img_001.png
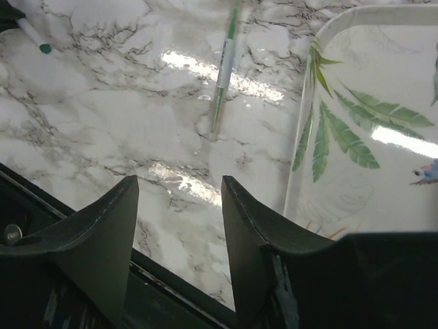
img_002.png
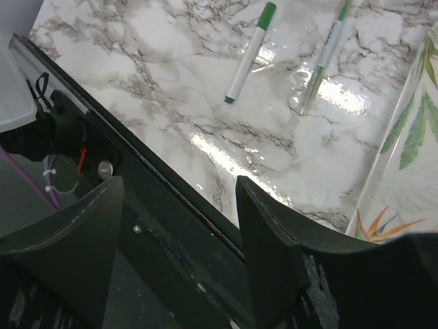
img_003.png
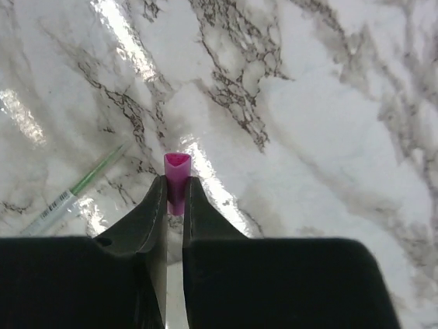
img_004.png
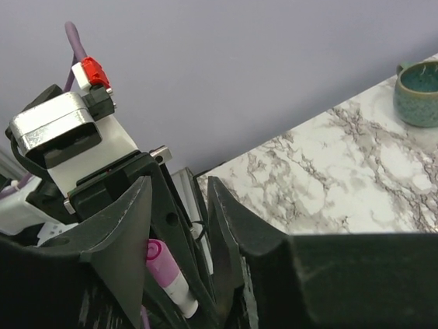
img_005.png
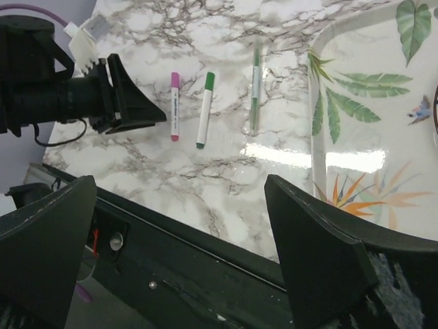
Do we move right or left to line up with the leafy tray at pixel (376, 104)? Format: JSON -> {"value": "right"}
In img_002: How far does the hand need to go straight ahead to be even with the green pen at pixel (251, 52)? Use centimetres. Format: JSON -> {"value_cm": 22.8}
